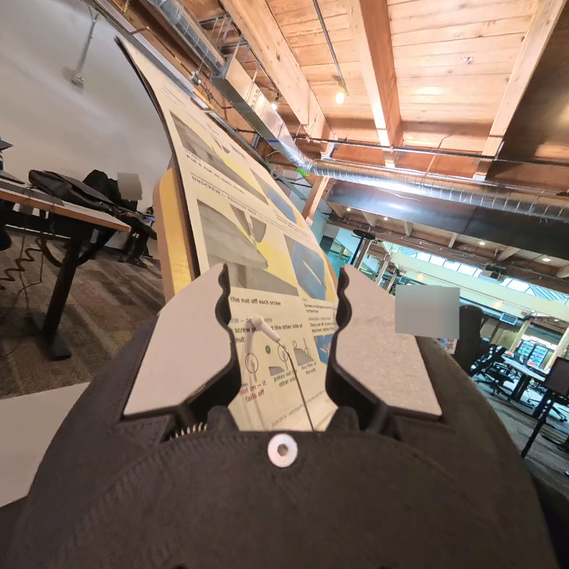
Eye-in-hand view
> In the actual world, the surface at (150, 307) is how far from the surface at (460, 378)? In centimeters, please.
289.3 centimeters
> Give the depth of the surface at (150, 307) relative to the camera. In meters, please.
2.544 meters
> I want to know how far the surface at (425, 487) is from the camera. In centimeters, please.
4.4 centimeters
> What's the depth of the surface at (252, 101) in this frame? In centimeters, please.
310.2 centimeters
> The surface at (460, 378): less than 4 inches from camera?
yes
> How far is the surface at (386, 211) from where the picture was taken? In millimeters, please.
4328 millimeters
